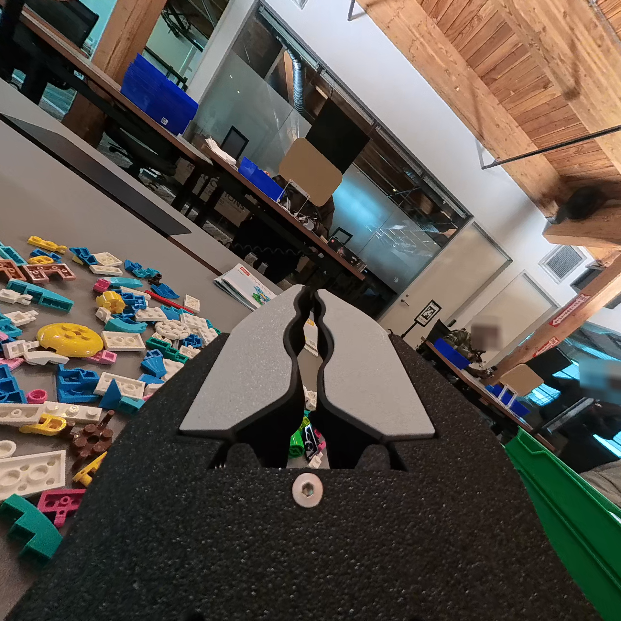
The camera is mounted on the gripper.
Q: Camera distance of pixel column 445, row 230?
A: About 3.84 m.
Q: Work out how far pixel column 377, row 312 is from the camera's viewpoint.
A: About 4.25 m.
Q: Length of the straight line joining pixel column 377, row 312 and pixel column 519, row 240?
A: About 2.29 m.
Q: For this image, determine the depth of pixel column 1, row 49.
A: About 1.26 m.
